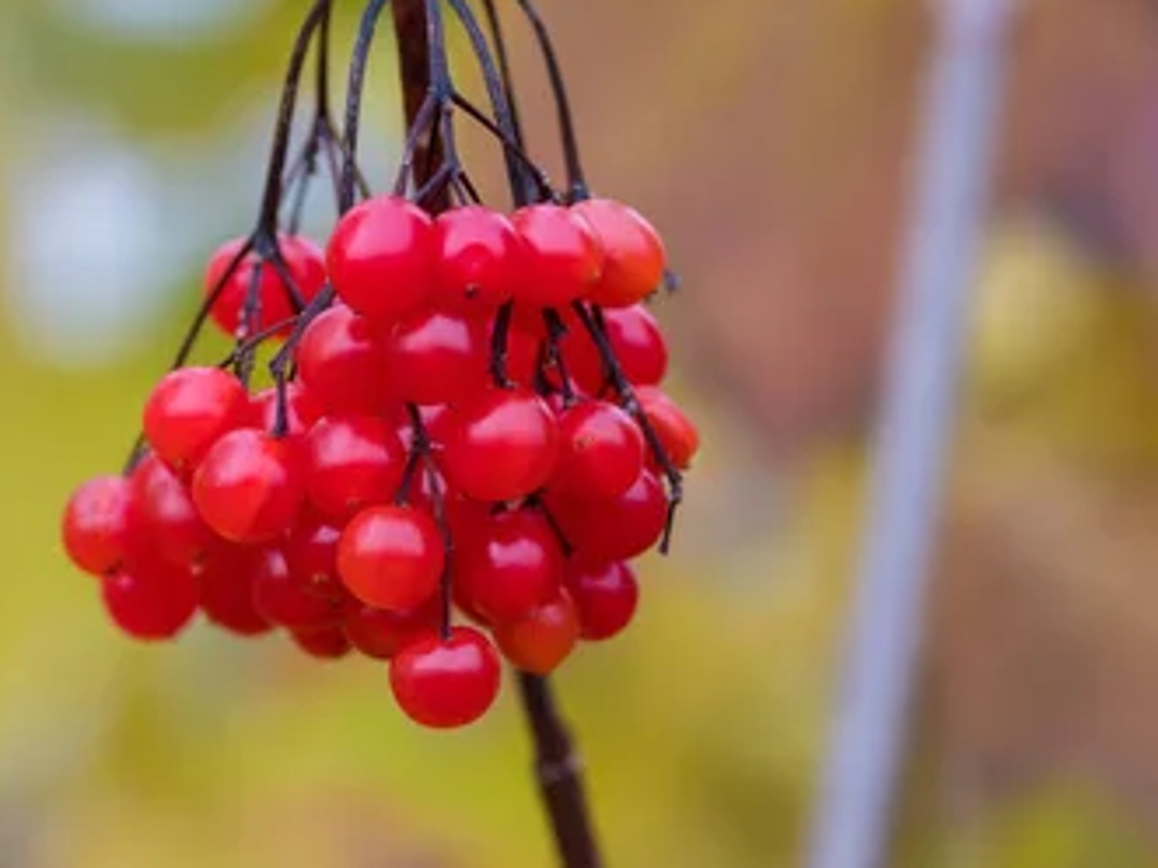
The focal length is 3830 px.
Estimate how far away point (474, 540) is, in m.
0.33
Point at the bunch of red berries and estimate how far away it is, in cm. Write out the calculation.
Pixel: (407, 449)
Opposite edges: (85, 568), (659, 344)
Apparent span = √((659 - 85)² + (568 - 344)²) = 616 px
Physical span ≈ 5.2 cm
Depth = focal length × physical span / apparent span = 3830 × 5.2 / 616 = 32.3 cm
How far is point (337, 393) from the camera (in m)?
0.32
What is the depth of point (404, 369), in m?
0.32
